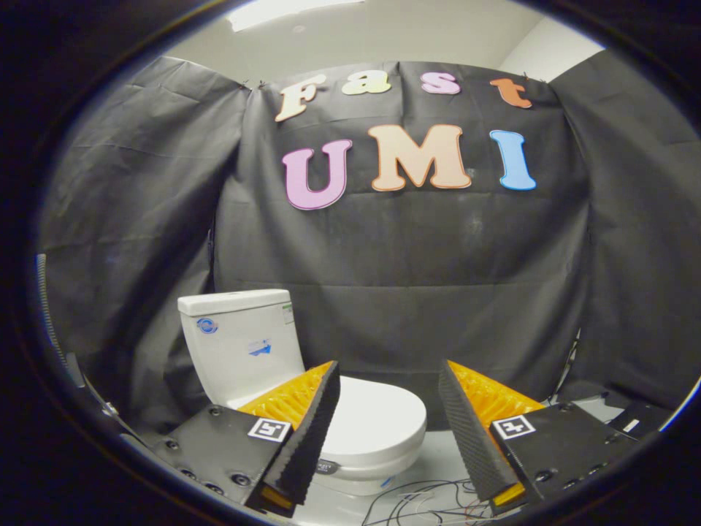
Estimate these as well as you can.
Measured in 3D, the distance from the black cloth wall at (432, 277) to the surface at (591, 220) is 765 mm.
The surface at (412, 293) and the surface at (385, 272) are 127 mm apart.
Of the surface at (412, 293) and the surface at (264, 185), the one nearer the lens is the surface at (412, 293).
